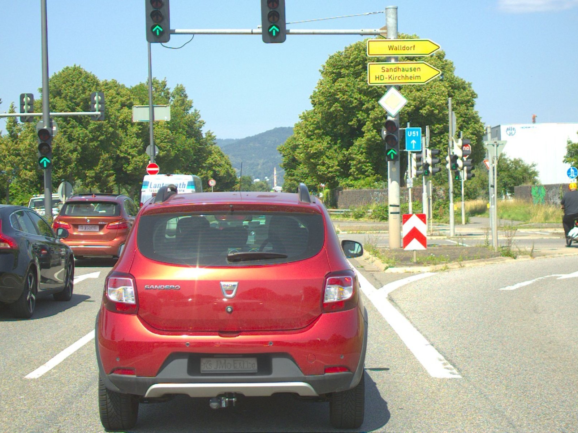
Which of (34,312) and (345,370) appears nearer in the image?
(345,370)

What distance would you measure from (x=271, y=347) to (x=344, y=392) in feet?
1.69

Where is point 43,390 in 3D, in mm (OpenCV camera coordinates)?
(-1928, 1362, 9748)

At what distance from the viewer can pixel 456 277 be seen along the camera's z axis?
23.3 m

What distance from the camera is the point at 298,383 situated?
734 cm

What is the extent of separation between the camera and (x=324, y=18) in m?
33.6

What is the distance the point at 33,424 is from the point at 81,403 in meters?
0.95

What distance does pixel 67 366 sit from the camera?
11.1 m

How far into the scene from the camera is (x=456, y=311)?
53.9 feet

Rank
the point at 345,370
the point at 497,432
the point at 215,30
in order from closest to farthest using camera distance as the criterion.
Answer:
the point at 345,370
the point at 497,432
the point at 215,30

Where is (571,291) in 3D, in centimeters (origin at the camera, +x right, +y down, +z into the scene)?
(456, 120, 1999)

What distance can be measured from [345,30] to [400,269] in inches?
429

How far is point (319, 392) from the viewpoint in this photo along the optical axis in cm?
726

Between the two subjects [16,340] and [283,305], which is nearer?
[283,305]

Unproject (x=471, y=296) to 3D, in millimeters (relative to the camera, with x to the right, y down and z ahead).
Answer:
(2781, 1210, 18835)

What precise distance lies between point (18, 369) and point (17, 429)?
2946 millimetres

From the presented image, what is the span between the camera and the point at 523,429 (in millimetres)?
8129

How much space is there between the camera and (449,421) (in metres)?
8.45

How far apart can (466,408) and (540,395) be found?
1.05 metres

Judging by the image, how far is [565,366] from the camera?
440 inches

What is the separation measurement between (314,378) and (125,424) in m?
1.26

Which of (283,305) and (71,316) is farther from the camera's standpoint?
(71,316)

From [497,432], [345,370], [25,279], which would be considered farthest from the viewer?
[25,279]
